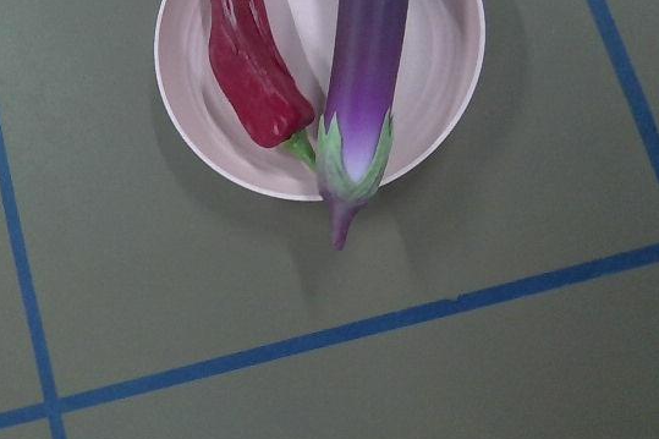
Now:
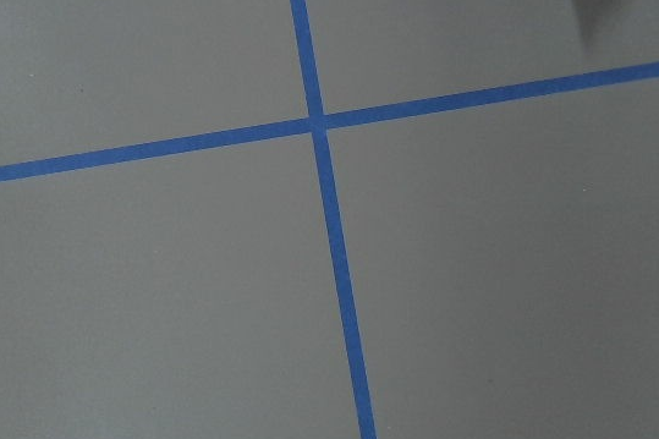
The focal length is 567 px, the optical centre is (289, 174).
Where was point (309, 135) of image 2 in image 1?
[46, 420]
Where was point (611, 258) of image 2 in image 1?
out of view
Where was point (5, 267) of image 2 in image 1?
out of view
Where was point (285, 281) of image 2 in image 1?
out of view
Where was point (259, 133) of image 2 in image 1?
[1, 421]
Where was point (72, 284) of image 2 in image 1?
out of view
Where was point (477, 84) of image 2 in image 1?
[202, 355]
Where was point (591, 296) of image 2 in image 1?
out of view
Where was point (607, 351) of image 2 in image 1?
out of view
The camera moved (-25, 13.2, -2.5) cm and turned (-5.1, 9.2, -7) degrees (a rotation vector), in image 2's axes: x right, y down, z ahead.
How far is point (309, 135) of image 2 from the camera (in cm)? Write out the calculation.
Same point in image 1: (46, 420)
Lens distortion: small
Without the rotation = (46, 420) rotated by (5.1, -9.2, 7) degrees = (-88, 343)
Disparity in x = -88 - 309 = -397 px
Pixels from centre = -88 - 289 = -377 px
Depth = (focal length * move right - pixels from centre * move ahead) / disparity = (567 * (-25) - (-377) * (-2.5)) / (-397) = (-14175 - 942.5) / (-397) = -15117.5 / (-397) = 38.1 cm
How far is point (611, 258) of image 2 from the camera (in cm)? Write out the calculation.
Same point in image 1: out of view, so can't triangulate
Depth: about 37.4 cm
